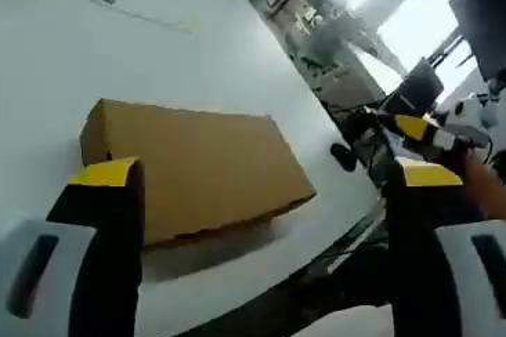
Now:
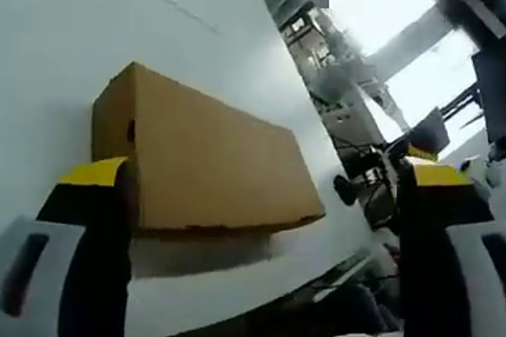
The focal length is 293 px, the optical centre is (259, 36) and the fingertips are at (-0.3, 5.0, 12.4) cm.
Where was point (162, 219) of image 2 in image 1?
[152, 235]
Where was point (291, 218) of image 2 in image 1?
[279, 205]
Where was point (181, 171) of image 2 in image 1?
[162, 189]
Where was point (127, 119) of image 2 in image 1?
[105, 152]
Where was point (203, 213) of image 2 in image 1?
[193, 219]
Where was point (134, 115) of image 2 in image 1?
[109, 148]
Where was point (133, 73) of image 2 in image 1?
[103, 110]
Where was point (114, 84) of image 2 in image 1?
[91, 119]
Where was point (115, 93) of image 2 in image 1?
[93, 127]
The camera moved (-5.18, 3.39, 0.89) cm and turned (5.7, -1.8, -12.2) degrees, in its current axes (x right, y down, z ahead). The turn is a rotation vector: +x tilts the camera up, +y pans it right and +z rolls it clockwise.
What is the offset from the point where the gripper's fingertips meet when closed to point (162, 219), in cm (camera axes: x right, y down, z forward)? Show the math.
Match in image 1: (152, 235)
Lens distortion: too large to triangulate
Depth by eye ≈ 17.5 cm
Right of the camera ≈ -7.1 cm
Down from the camera ≈ 13.3 cm
From the fingertips = (right, down, depth) − fingertips = (-7.1, 13.3, 17.5) − (-0.3, 5.0, 12.4) = (-6.8, 8.3, 5.1) cm
If I closed now, would that point be between the fingertips? no
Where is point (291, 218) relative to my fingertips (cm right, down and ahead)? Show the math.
Match in image 1: (279, 205)
Lens distortion: too large to triangulate
Depth by eye ≈ 29.8 cm
Right of the camera ≈ 3.8 cm
Down from the camera ≈ 21.7 cm
From the fingertips = (right, down, depth) − fingertips = (3.8, 21.7, 29.8) − (-0.3, 5.0, 12.4) = (4.1, 16.7, 17.4) cm
If I closed now, would that point be between the fingertips? no
